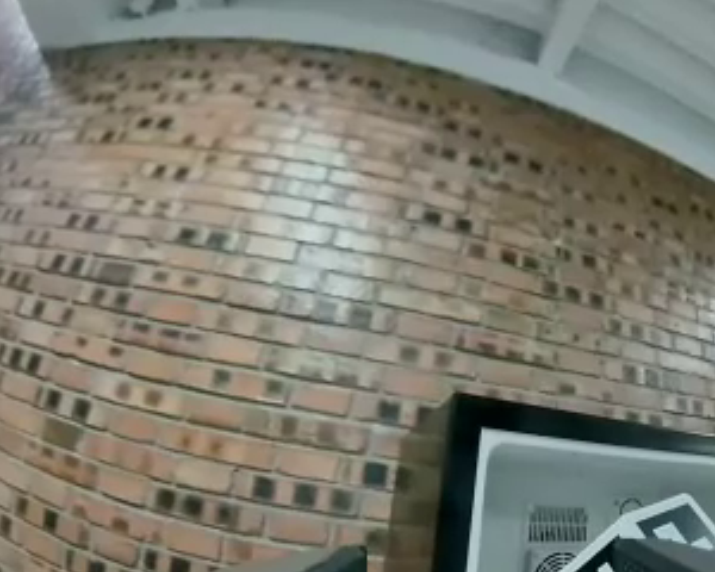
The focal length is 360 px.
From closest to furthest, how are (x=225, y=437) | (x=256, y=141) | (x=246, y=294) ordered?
1. (x=225, y=437)
2. (x=246, y=294)
3. (x=256, y=141)

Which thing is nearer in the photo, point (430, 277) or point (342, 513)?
point (342, 513)

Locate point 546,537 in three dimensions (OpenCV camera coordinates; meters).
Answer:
(0.220, 0.318, 0.338)

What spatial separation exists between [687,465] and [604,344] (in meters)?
0.636

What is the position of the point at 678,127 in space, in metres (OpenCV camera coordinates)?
(1.406, -0.864, 1.247)

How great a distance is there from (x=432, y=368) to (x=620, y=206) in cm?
86.5

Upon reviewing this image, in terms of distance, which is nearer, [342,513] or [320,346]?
[342,513]

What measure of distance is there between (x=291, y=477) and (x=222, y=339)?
12.56 inches

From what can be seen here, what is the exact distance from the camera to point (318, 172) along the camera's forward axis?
1.009 meters

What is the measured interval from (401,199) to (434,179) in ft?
0.394

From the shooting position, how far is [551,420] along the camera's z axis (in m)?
0.215

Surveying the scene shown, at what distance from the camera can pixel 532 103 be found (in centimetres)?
121.4

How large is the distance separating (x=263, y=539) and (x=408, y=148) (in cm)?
102.3

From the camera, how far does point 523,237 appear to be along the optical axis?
0.903 m

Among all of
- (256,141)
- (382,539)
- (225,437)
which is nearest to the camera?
(382,539)

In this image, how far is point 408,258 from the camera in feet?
2.858

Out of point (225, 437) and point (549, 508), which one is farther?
point (225, 437)

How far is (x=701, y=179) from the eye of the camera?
1107 mm

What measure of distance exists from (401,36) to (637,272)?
1277 millimetres

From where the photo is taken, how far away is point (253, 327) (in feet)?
2.629

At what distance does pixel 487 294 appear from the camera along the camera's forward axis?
2.684ft

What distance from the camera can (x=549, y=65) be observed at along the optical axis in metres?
1.353

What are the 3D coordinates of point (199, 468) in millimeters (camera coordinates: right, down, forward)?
(-328, 331, 670)
